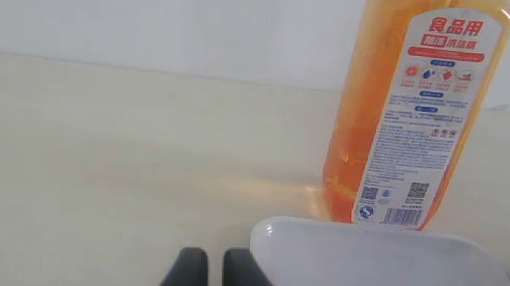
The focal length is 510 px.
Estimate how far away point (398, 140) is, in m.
0.367
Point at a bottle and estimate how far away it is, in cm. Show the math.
Location: (437, 23)
Endpoints: (351, 65), (482, 99)
Size in the image = √((482 - 351)² + (99 - 65)²) = 135 px
True size ≈ 8.9 cm
Depth = focal length × true size / size in the image = 510 × 8.9 / 135 = 33.6 cm
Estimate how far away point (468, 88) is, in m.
0.337
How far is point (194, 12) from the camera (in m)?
0.662
